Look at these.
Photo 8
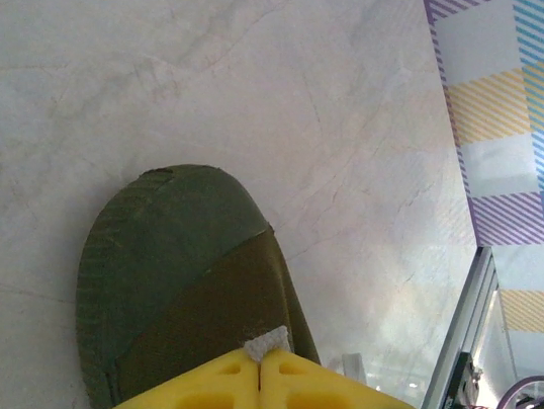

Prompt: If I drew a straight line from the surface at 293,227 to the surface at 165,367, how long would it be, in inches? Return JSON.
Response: {"result_in": 5.3}

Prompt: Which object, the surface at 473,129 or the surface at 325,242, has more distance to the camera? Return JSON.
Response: {"result": "surface at 473,129"}

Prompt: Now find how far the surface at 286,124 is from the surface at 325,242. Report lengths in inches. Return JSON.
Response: {"result_in": 3.3}

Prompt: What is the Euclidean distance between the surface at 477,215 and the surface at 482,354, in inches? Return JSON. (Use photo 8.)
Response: {"result_in": 8.2}

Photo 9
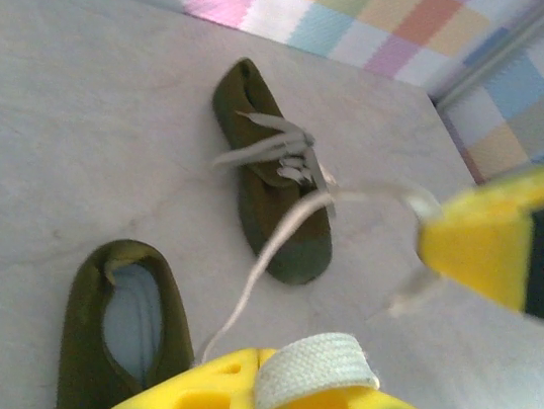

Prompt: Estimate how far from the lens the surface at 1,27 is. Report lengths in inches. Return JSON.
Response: {"result_in": 14.8}

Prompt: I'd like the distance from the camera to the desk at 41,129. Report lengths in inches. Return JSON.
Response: {"result_in": 13.6}

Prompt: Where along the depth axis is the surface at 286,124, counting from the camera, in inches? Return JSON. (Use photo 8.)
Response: {"result_in": 9.9}

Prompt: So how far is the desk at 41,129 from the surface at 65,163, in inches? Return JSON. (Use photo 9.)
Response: {"result_in": 1.5}

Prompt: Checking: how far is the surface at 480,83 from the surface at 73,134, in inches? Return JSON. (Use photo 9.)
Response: {"result_in": 31.3}

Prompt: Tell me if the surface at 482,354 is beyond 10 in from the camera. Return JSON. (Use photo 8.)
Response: {"result": true}

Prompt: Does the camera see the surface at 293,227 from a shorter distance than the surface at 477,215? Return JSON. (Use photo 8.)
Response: {"result": true}

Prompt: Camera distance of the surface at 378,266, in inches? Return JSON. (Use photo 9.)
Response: {"result_in": 19.4}

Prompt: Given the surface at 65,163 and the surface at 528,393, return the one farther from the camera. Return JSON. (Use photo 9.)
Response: {"result": "surface at 528,393"}

